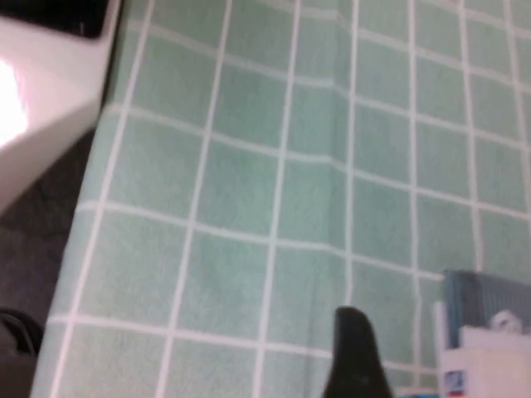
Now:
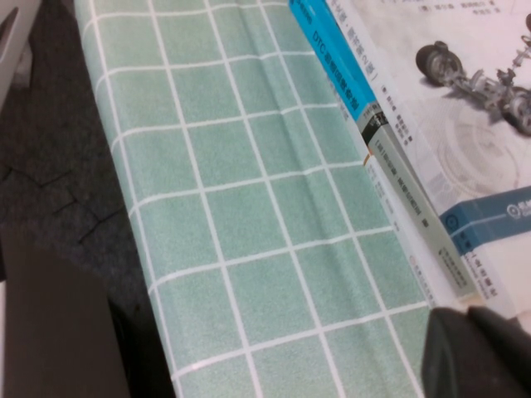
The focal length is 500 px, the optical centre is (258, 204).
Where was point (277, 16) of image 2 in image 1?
out of view
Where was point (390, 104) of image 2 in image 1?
out of view
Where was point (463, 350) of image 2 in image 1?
on the gripper
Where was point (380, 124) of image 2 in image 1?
out of view
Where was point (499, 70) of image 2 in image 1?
out of view
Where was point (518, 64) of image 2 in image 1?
out of view
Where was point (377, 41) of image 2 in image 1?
out of view
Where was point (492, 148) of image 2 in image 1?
out of view
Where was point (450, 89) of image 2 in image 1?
out of view
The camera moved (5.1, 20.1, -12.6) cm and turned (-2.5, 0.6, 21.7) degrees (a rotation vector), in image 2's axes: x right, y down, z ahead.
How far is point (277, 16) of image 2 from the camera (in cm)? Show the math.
In image 1: out of view, so can't triangulate
Depth ≈ 30.6 cm
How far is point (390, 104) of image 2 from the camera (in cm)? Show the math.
In image 1: out of view, so can't triangulate
Depth ≈ 22.2 cm
